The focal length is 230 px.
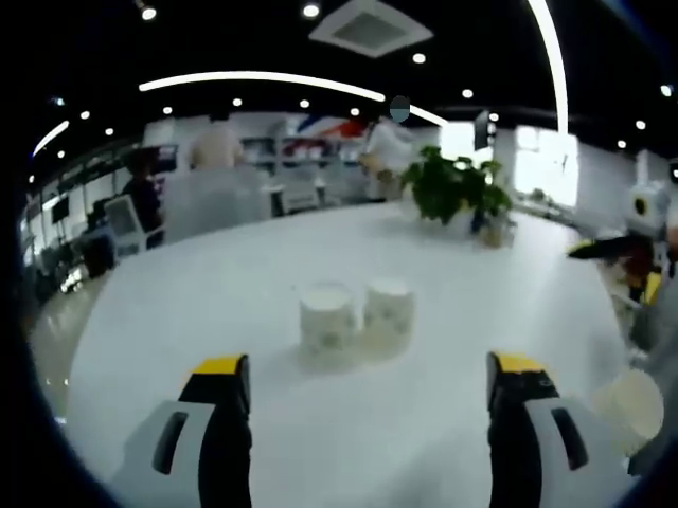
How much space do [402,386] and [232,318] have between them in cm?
26.0

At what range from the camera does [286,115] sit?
427.9 cm

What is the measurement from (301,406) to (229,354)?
121 mm

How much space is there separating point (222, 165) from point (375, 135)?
4.517ft

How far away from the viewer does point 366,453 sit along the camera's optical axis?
13.6 centimetres

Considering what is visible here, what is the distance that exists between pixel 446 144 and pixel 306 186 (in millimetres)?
4496

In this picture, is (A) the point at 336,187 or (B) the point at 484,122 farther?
(A) the point at 336,187

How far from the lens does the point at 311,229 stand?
76.2 cm

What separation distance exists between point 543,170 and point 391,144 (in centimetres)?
462.1

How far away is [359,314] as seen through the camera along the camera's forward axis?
32.4cm

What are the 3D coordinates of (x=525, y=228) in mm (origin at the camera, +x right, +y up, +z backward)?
(884, 174, -972)

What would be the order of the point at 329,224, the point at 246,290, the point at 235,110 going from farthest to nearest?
the point at 235,110 > the point at 329,224 > the point at 246,290

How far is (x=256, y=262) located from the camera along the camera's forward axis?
48.9 centimetres

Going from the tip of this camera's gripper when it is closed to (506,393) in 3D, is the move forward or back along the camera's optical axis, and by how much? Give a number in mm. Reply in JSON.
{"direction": "back", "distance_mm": 60}

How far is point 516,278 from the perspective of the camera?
43.0 cm

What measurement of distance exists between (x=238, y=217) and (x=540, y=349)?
102.2 cm

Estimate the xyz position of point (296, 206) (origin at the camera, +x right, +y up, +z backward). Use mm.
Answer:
(-811, 662, -2654)

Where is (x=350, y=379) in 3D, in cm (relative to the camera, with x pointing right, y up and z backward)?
(-1.2, -12.6, -21.5)

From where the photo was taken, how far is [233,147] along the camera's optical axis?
1.68 meters

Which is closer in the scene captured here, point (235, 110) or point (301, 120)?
point (235, 110)

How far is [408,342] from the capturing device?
265mm

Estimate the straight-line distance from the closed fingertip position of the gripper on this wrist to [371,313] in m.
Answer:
0.11

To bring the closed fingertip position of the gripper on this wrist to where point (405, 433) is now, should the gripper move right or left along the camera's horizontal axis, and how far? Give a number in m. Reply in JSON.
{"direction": "right", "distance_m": 0.041}

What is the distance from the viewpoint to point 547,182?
3555mm

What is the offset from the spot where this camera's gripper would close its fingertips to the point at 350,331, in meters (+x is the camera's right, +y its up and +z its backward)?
(-0.009, -0.020, -0.092)

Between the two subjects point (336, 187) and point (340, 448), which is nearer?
point (340, 448)

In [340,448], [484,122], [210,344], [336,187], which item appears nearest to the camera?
[340,448]
